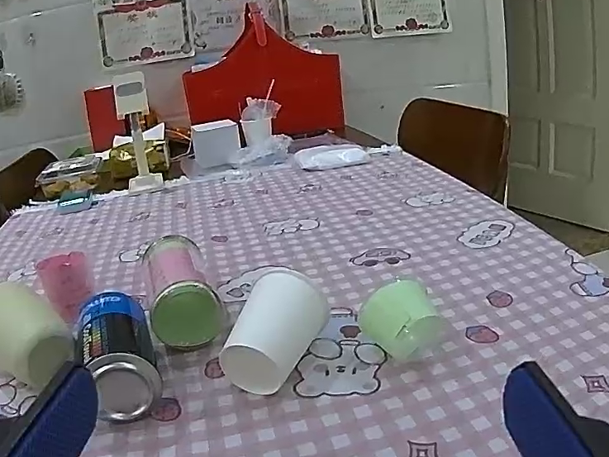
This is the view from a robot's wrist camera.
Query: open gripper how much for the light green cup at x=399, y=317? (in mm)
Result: My estimate is 58 mm.
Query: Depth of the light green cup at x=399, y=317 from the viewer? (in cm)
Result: Looks like 38 cm.
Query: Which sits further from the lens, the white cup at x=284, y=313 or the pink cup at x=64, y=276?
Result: That's the pink cup.
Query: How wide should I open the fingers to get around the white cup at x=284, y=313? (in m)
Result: Best guess: 0.06 m.
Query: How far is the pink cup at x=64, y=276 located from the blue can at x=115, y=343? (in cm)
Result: Around 18 cm.
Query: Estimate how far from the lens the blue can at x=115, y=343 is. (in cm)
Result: I'd say 35 cm.
